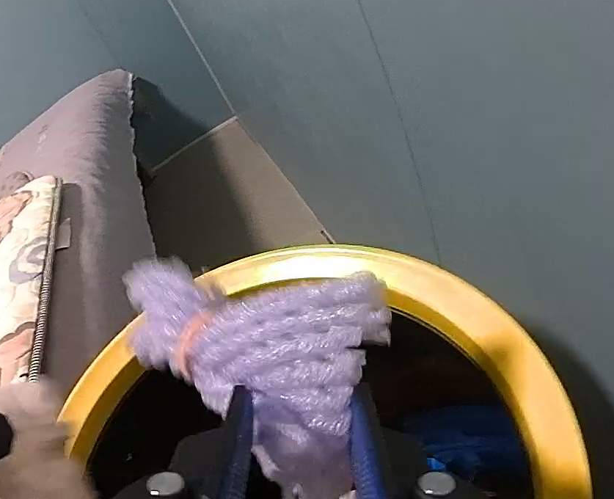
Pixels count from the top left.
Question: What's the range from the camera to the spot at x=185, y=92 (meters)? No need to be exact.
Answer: 1.63

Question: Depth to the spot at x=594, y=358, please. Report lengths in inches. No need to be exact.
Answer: 8

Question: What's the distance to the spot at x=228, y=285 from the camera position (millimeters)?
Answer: 247

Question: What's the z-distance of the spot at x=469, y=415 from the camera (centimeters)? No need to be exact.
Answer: 19

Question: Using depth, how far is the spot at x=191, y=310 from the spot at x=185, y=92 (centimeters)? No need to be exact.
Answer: 166

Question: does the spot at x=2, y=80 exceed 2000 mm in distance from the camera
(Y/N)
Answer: N

